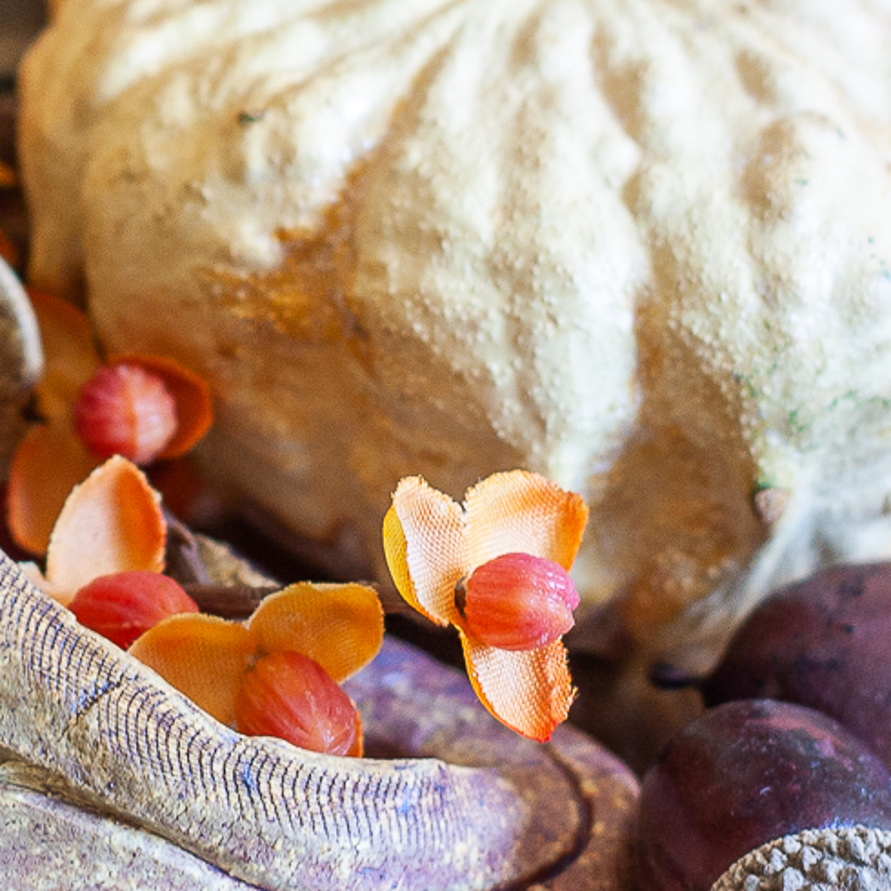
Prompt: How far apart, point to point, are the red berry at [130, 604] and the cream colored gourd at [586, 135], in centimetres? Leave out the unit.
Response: 5.6

